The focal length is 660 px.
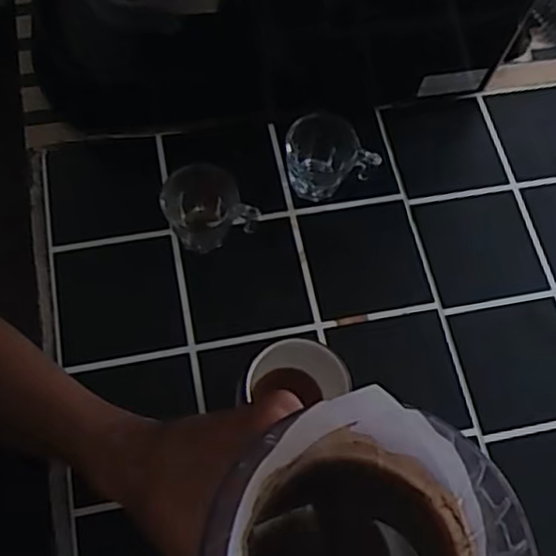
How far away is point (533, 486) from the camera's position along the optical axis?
49.7cm

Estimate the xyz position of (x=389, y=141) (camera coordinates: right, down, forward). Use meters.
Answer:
(0.099, -0.122, 0.588)

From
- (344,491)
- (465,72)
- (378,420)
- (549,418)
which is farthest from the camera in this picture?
(465,72)

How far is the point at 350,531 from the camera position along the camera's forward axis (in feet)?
0.896

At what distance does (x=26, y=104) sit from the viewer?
56.5cm

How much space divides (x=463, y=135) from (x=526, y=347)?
19.4cm

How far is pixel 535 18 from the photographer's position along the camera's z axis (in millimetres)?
645

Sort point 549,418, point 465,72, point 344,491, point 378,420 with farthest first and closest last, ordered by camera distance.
point 465,72
point 549,418
point 344,491
point 378,420

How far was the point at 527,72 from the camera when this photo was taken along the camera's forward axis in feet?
2.058

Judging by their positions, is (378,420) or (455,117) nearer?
(378,420)

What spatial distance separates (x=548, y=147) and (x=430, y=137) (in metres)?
0.108

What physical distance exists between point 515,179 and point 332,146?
16.4 centimetres

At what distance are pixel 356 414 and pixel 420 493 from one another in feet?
0.159

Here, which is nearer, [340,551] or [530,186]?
[340,551]

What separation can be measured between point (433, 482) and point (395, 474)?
0.016 m

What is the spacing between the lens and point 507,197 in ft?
1.889

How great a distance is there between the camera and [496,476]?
249mm

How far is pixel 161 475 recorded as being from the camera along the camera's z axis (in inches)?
12.38

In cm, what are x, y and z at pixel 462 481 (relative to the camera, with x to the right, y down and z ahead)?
(6.9, 7.6, 25.5)

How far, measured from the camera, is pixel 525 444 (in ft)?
1.657

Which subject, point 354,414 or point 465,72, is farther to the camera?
point 465,72

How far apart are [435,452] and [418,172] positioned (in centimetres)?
35.9

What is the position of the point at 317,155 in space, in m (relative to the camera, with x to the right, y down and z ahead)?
(0.034, -0.105, 0.563)
